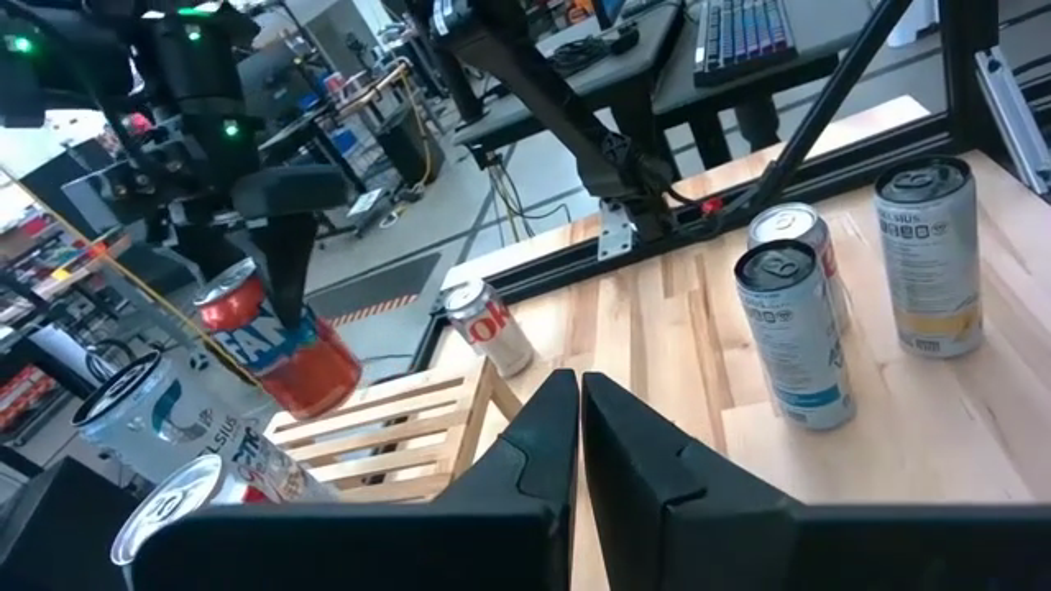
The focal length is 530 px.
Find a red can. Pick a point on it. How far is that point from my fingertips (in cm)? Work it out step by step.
Where the fingertips would meet: pixel (579, 393), depth ~ 11.0 cm
Red can: pixel (301, 361), depth ~ 38.3 cm
Ahead = object depth - fingertip depth = 38.3 - 11.0 = 27.3 cm
Right of the fingertips ~ -17.5 cm
Down from the fingertips ~ 2.5 cm
Total distance = sqrt(ahead**2 + right**2 + down**2) = sqrt(27.3**2 + (-17.5)**2 + 2.5**2) = 32.5 cm
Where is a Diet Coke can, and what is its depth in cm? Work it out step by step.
Position in the image: (480, 314)
Edge pixels: (458, 286), (520, 371)
Span in the image = sqrt((520 - 458)**2 + (371 - 286)**2) = 105 px
True span ~ 13.2 cm
Depth = focal length * true span / span in the image = 530 * 13.2 / 105 = 66.6 cm
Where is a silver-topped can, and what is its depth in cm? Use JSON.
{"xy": [925, 189], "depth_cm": 35.4}
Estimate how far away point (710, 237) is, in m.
0.693
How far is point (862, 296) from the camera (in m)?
0.507
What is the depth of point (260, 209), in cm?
31.1
